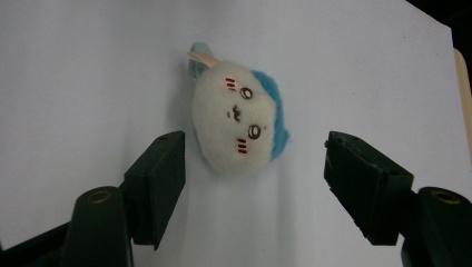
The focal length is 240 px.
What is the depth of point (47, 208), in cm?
10.8
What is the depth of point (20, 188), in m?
0.105
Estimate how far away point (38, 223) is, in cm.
10.5
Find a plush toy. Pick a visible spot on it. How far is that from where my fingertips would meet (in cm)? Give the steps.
Where the fingertips would meet: at (254, 147), depth ≈ 11.2 cm
Plush toy: at (242, 131), depth ≈ 12.0 cm
Forward = object depth − fingertip depth = 12.0 − 11.2 = 0.8 cm
Right of the fingertips ≈ -0.6 cm
Down from the fingertips ≈ -0.7 cm
Straight-line distance = √(forward² + right² + down²) = √(0.8² + (-0.6)² + (-0.7)²) = 1.2 cm
